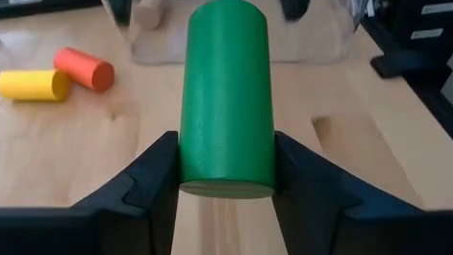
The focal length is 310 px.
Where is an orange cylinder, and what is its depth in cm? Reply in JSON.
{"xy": [88, 69], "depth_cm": 29.6}
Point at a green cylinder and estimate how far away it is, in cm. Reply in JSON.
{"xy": [226, 120], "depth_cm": 8.8}
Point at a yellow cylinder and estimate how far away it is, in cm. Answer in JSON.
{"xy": [23, 85], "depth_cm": 29.6}
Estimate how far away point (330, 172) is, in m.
0.074
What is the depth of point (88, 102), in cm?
30.2
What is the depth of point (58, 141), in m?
0.270
